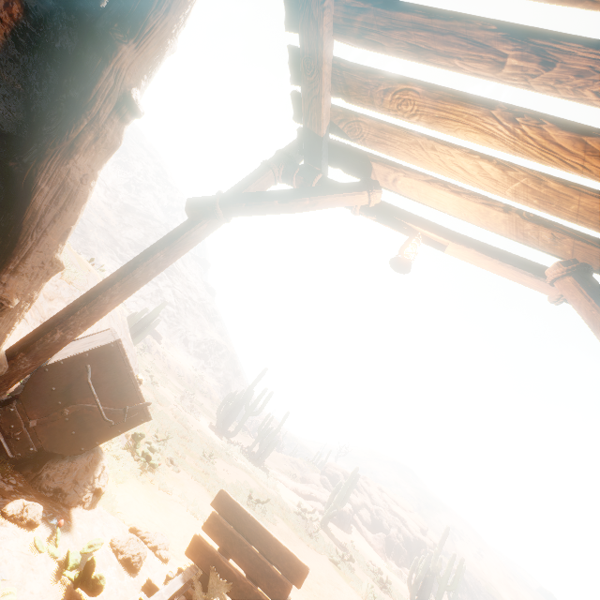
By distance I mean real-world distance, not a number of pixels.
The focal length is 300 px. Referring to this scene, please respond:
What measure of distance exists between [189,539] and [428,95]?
6.93 meters

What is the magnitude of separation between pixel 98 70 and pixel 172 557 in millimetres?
5393

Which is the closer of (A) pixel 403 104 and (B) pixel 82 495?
(A) pixel 403 104

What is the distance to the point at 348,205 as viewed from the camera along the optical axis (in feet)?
11.3

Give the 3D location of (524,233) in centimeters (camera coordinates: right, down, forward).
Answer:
(224, -66, 299)

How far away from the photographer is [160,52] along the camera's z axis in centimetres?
199

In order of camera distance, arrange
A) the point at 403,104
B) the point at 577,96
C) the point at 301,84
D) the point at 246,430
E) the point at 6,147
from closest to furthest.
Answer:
the point at 6,147 → the point at 577,96 → the point at 403,104 → the point at 301,84 → the point at 246,430

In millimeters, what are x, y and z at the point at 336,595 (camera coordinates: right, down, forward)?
(940, 7703, 7812)

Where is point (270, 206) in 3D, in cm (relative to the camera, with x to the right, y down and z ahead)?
(-33, -104, 334)

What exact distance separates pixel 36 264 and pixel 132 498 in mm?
4126

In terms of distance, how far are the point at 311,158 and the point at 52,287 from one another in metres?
4.18

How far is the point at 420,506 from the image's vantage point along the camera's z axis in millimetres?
70062

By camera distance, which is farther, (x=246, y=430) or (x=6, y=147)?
(x=246, y=430)

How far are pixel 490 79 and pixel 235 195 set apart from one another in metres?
2.47

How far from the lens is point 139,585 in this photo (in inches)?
109

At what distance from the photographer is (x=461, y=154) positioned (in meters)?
2.79

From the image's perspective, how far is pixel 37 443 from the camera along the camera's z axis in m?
2.91

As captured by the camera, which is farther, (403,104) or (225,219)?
(225,219)

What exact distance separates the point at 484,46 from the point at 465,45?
129 mm

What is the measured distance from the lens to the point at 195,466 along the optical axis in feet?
30.7

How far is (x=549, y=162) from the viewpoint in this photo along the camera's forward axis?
244 centimetres

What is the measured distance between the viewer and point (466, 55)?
2242mm

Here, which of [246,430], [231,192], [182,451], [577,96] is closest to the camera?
[577,96]
